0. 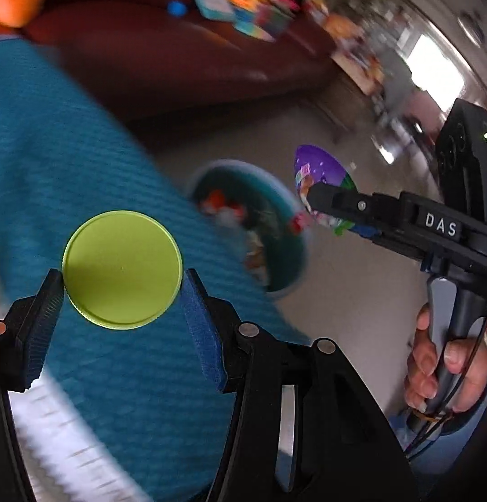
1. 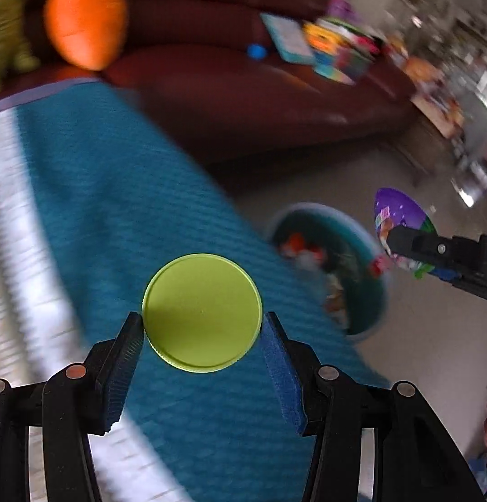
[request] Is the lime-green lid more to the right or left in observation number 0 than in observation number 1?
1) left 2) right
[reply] 1) left
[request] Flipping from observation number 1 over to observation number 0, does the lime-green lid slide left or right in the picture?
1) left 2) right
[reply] 1) left
